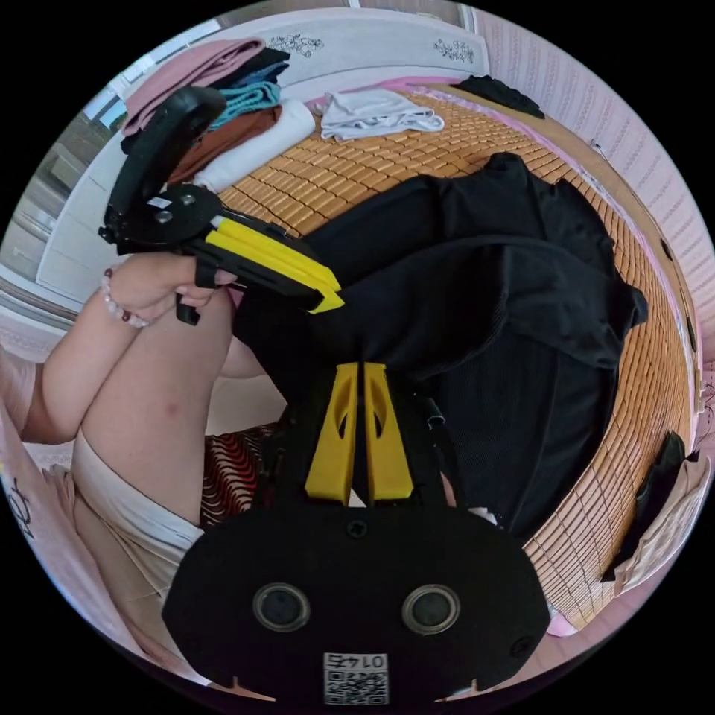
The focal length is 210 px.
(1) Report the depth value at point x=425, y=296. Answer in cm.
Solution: about 20.8cm
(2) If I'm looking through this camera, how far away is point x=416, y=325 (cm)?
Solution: about 20.7cm
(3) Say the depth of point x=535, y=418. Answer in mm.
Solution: about 174mm
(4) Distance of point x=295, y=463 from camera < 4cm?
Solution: no
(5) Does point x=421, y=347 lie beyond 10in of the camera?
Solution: no
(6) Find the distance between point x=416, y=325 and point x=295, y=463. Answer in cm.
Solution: about 17.9cm
